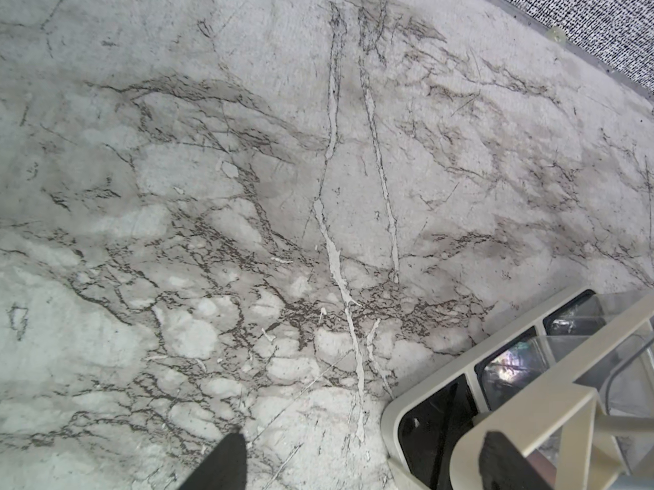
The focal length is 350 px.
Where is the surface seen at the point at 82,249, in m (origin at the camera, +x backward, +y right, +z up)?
(-0.204, -0.131, -0.003)

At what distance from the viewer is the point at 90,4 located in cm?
22.8

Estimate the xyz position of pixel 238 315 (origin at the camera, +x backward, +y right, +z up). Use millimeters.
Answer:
(-220, -52, -41)

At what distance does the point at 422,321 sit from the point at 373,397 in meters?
0.062

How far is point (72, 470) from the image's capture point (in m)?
0.186

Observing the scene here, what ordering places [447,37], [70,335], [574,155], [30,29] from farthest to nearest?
[574,155] > [447,37] > [30,29] > [70,335]

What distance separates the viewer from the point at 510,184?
11.86 inches

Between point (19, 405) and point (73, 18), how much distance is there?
201mm

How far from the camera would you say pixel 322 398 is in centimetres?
22.5

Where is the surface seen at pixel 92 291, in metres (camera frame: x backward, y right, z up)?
(-0.202, -0.124, -0.024)

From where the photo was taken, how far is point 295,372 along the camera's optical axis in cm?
22.3

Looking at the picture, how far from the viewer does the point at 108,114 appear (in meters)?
0.220

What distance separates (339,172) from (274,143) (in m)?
0.049

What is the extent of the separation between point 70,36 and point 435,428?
0.315 metres

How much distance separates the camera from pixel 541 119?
0.326 metres

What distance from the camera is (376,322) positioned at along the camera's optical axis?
9.62 inches

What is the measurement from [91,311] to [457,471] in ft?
0.657

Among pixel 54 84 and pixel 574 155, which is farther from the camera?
pixel 574 155

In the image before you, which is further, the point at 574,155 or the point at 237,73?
the point at 574,155

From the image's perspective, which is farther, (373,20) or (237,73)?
(373,20)

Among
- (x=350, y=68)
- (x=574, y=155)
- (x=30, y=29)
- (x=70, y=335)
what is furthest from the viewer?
(x=574, y=155)

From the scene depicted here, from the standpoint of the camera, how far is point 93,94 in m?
0.220

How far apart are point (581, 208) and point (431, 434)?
25.4 cm
